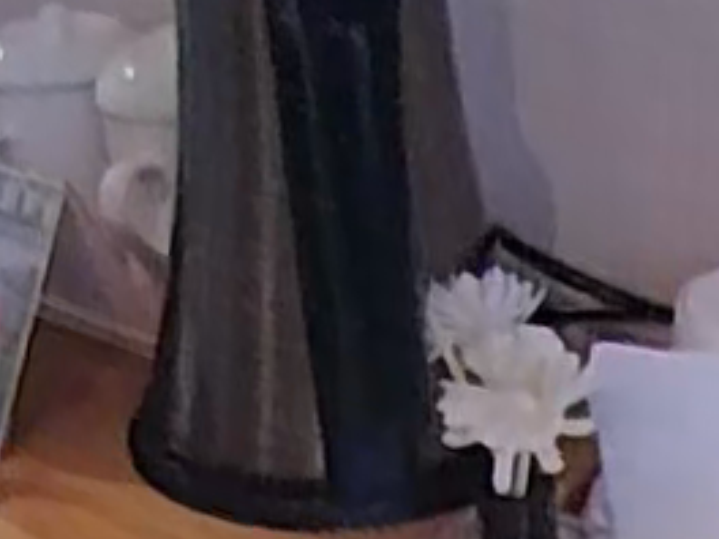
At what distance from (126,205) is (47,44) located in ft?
0.388

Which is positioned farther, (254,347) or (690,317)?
(254,347)

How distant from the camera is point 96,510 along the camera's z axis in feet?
1.905

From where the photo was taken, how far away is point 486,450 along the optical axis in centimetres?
46.7

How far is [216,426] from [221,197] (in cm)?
7.9

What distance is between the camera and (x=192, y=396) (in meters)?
0.589

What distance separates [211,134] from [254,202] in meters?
0.027

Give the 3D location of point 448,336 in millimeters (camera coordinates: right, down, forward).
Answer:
(25, 19, 496)

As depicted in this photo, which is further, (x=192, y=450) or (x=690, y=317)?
(x=192, y=450)

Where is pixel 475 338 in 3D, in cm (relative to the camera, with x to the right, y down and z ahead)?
(3.3, 2.0, 50.0)

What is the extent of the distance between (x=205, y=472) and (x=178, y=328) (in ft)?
0.168

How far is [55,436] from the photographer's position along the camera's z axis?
1.976 feet

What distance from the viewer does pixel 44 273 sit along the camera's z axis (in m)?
0.608

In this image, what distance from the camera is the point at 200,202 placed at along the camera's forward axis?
0.576 meters

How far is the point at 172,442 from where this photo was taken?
0.592 m

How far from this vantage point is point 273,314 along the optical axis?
0.567 metres

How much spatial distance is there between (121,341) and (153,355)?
0.054 ft

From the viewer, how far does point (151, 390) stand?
0.601 m

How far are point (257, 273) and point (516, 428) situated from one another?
0.443ft

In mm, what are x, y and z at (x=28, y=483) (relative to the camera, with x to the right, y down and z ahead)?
(-118, 76, 597)
